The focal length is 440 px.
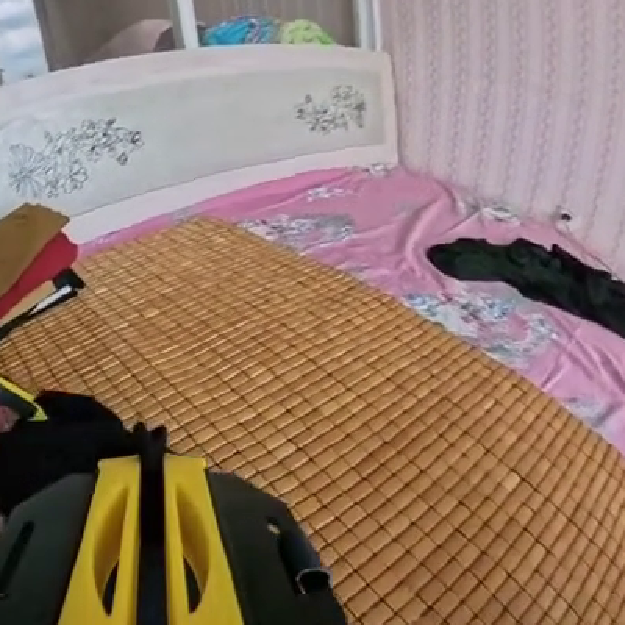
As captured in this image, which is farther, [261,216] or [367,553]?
[261,216]

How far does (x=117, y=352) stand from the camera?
918 mm

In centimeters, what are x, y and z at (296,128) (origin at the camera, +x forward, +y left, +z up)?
(190.2, 2.6, 78.6)

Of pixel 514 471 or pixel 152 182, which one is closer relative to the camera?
pixel 514 471

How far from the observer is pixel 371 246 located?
1464 millimetres

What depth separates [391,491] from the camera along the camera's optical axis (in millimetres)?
672

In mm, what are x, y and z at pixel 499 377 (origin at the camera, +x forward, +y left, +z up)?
(962, -415, -115)

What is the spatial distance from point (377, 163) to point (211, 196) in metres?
0.948

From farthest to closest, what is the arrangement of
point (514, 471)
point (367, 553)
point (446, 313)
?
1. point (446, 313)
2. point (514, 471)
3. point (367, 553)

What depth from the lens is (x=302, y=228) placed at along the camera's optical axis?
1550mm

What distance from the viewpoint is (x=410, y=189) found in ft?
6.616

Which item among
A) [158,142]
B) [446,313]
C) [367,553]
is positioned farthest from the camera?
[158,142]

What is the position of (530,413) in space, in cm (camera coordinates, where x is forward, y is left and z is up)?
(87.7, -45.9, -16.9)

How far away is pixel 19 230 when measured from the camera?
3.197 ft

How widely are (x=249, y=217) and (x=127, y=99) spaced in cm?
59.0

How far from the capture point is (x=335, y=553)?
22.08 inches

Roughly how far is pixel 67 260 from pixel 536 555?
3.910ft

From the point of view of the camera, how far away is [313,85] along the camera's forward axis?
6.214 feet

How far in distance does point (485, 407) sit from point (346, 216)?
3.219ft

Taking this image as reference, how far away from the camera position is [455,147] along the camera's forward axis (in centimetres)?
212.3

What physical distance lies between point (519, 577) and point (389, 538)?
0.214 metres

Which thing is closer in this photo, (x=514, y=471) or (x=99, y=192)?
(x=514, y=471)

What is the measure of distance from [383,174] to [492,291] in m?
1.066
